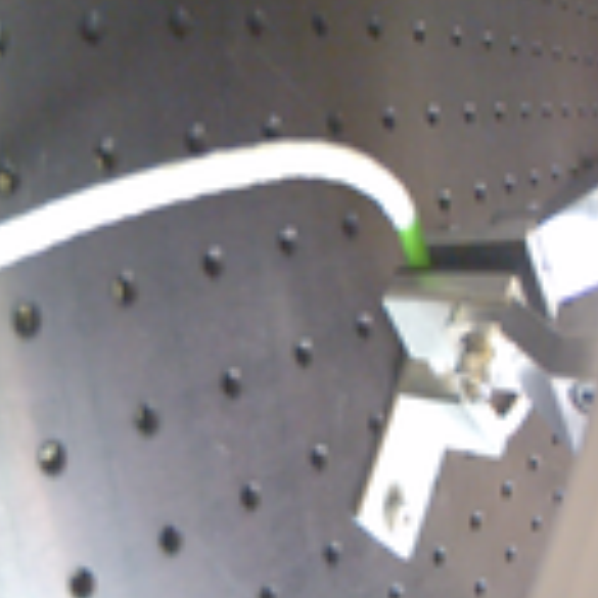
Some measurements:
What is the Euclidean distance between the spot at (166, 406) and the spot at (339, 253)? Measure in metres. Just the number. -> 0.065
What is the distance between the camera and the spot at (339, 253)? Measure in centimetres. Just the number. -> 16.6
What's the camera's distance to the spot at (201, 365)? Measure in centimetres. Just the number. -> 13.7
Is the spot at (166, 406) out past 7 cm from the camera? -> yes
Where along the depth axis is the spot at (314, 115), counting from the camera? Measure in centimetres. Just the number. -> 16.1
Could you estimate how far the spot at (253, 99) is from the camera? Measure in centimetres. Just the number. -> 14.8
